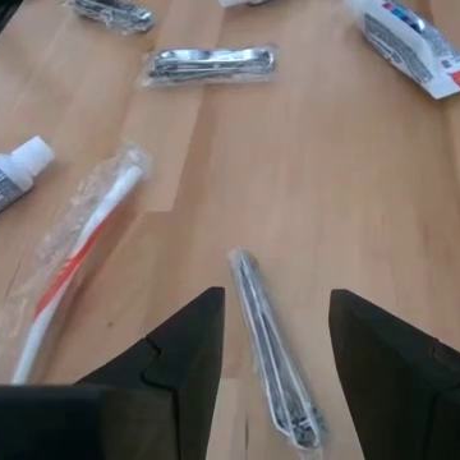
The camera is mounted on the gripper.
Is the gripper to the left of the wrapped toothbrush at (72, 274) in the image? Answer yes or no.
no
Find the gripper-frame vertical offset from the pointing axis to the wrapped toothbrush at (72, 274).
down 29 millimetres
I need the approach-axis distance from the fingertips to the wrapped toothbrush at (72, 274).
77 millimetres
